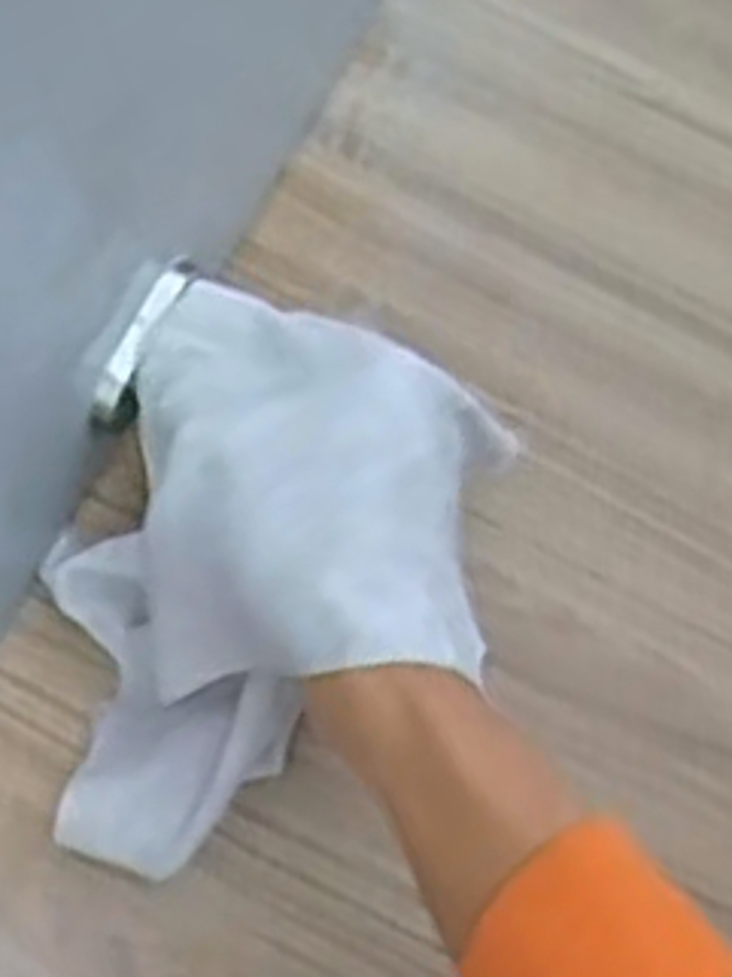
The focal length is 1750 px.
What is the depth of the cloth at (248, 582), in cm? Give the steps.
Opposite edges: (188, 285), (188, 863)
Real size ≈ 17.3 cm
Apparent size = 863 - 285 = 578 px
Distance = focal length · real size / apparent size = 1750 · 17.3 / 578 = 52.4 cm
